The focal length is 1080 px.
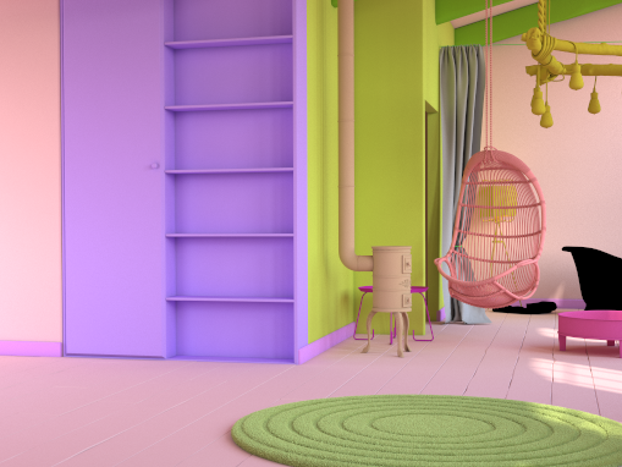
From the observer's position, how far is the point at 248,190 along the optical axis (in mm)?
8050

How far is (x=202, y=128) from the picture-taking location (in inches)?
320

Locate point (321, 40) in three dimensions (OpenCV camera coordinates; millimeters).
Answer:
(82, -1510, 8547)

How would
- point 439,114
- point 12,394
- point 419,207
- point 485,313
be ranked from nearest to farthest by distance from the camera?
point 12,394
point 419,207
point 439,114
point 485,313

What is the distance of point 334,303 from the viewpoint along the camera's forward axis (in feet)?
29.5

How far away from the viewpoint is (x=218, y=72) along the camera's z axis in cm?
808

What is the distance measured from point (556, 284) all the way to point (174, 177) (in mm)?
6018

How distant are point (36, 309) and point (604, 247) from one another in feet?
22.9

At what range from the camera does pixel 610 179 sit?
41.1 feet

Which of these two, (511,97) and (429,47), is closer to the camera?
(429,47)

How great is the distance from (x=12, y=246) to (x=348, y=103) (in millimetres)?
2818

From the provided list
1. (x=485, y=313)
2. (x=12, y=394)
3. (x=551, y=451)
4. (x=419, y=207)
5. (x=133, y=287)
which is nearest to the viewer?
(x=551, y=451)

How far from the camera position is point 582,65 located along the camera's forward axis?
29.4ft

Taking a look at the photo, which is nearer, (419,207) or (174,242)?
(174,242)

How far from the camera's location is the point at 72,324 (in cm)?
810

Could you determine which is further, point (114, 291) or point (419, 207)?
point (419, 207)

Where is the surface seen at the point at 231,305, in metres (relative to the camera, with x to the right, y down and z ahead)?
(-0.60, 0.54, 8.09)

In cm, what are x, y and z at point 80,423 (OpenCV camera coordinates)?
(-118, 97, 546)

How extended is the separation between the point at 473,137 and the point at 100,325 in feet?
15.4

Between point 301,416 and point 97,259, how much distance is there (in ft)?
10.3

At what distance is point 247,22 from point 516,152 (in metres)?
5.54

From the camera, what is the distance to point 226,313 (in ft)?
26.6

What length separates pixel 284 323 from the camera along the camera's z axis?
8.00 metres
